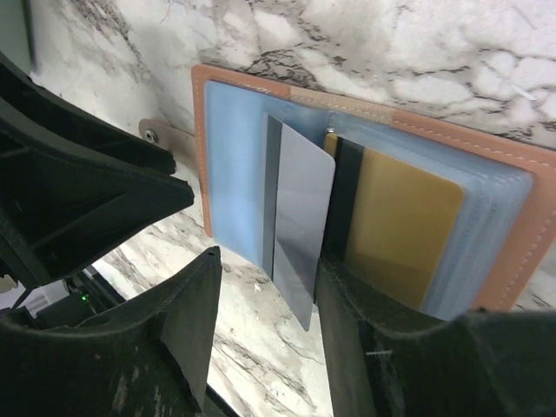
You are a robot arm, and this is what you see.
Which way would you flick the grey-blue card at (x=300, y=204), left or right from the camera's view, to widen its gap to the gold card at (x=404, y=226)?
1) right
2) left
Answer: 2) left
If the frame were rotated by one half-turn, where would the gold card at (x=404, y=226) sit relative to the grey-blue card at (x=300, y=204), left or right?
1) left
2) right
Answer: 1) left
